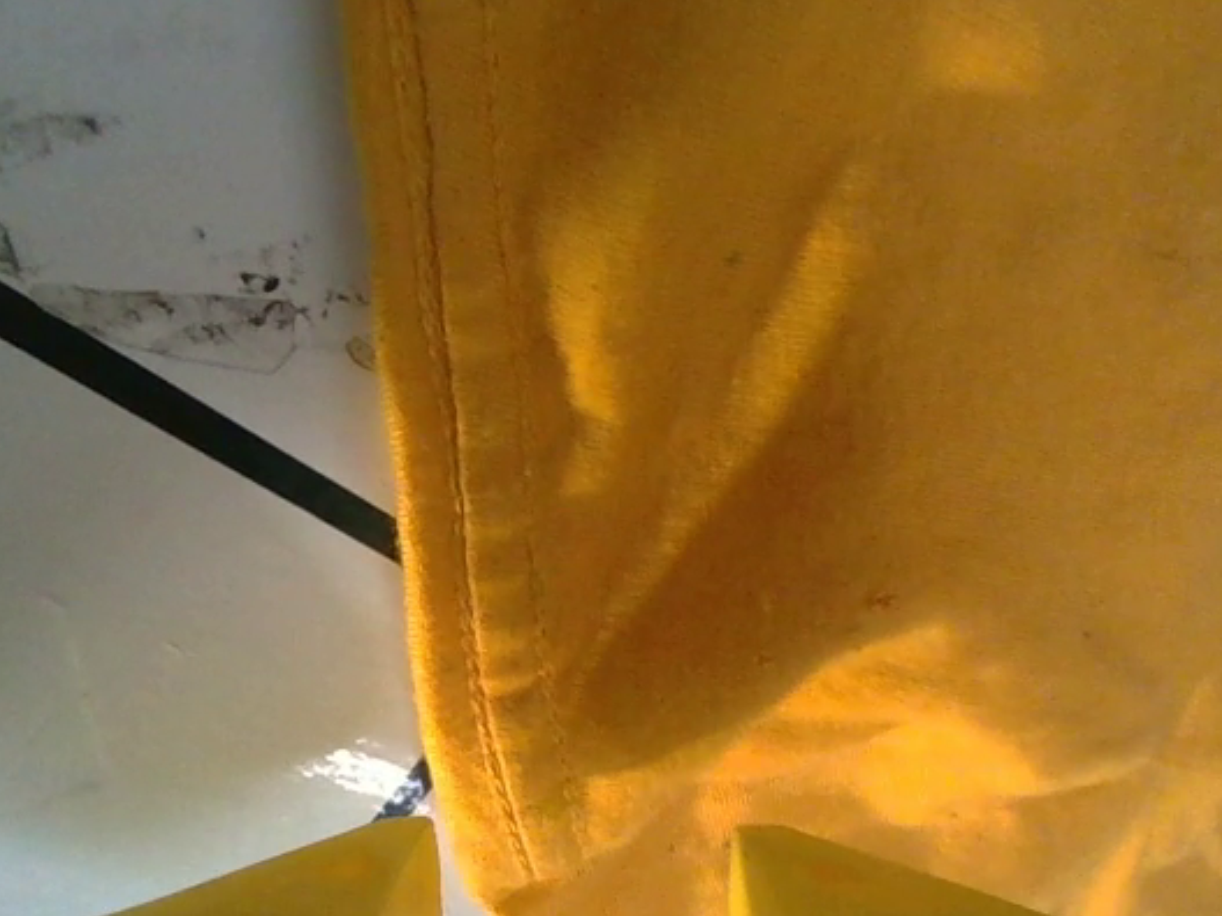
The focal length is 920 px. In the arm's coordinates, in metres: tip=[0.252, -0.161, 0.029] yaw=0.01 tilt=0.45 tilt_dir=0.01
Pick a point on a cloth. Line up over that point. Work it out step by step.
Cloth: at (845, 323)
Spot straight below the gripper: (542, 801)
Error right in the picture ~ 0.037 m
Error up in the picture ~ 0.049 m
Picture right, in the arm's axes = (cos(yaw), sin(yaw)) = (cos(0.01), sin(0.01)) = (1.000, 0.010)
Picture up, in the arm's axes = (-sin(yaw), cos(yaw)) = (-0.010, 1.000)
Move = error right * picture right + error up * picture up = 0.037 * (1.000, 0.010) + 0.049 * (-0.010, 1.000) = (0.037, 0.049) m
New position = tip + move = (0.252, -0.161) + (0.037, 0.049) = (0.289, -0.112) m
Distance to move = sqrt(0.037**2 + 0.049**2) = 0.061 m
Lined up to begin with (within 0.02 m)? 0.061 >= 0.02, so no
